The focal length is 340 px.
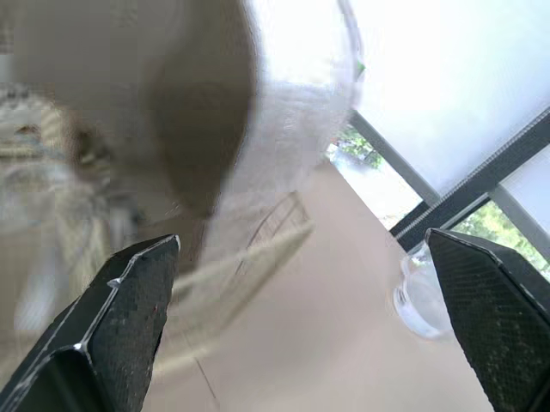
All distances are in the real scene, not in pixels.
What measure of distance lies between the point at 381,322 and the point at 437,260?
35.3 centimetres

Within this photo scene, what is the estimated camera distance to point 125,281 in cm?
6.9

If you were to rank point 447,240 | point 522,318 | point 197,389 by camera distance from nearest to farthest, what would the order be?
point 522,318
point 447,240
point 197,389

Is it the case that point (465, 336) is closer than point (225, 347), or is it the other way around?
point (465, 336)

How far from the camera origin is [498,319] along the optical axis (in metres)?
0.069

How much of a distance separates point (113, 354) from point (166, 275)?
3.2 cm

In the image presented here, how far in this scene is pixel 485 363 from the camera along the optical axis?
7.3 centimetres

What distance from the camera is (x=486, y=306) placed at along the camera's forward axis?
0.239ft

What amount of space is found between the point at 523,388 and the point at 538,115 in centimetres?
62.3

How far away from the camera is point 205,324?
0.321 metres

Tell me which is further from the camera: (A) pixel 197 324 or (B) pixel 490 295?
(A) pixel 197 324

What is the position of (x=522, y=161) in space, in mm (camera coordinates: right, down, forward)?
(405, -74, 537)

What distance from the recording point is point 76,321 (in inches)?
2.36

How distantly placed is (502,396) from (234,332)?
28.5cm

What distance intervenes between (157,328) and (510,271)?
0.269 ft

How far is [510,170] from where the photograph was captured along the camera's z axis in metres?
0.551

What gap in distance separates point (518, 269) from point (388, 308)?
39.6 cm

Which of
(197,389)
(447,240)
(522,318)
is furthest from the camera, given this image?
(197,389)

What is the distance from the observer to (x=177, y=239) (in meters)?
0.102

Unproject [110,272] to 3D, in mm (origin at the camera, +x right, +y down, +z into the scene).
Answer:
(-35, 14, 71)

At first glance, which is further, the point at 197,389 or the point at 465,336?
the point at 197,389

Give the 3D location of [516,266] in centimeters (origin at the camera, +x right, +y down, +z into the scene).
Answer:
(5.1, 1.3, 6.9)

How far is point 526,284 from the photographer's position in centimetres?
6.4
